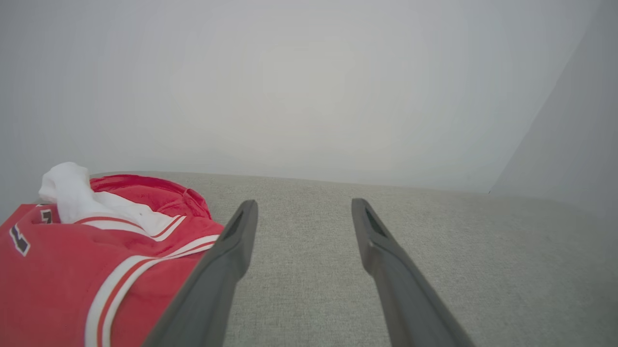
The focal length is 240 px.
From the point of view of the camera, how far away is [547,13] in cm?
48.6

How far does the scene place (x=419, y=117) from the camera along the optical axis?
57.8 cm

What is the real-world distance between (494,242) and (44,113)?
32.18 inches

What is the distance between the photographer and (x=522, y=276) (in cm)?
25.5

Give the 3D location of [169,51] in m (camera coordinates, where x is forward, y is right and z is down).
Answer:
(0.437, -0.260, -0.214)

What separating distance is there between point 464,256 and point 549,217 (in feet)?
0.679

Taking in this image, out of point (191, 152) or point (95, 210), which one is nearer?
point (95, 210)

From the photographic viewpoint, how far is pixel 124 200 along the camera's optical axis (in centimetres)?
26.0

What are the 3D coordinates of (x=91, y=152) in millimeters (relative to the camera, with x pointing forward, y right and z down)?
(506, -477, -29)

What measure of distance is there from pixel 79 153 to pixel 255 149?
38.6 centimetres

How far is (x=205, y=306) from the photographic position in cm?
6.0

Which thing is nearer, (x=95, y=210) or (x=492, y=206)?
(x=95, y=210)

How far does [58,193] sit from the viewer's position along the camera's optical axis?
199mm

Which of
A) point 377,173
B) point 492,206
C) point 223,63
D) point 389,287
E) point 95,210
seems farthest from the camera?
point 377,173

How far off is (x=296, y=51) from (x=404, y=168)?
0.412 meters

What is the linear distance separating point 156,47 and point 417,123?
1.921 ft

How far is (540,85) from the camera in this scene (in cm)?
57.8

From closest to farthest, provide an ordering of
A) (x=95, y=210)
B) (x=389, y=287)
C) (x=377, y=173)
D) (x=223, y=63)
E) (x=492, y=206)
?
1. (x=389, y=287)
2. (x=95, y=210)
3. (x=492, y=206)
4. (x=223, y=63)
5. (x=377, y=173)

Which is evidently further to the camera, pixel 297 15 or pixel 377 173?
pixel 377 173

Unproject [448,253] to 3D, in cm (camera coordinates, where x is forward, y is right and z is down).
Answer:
(27.6, 16.5, 10.5)

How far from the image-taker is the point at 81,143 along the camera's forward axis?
49.5 cm

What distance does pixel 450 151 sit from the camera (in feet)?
2.090
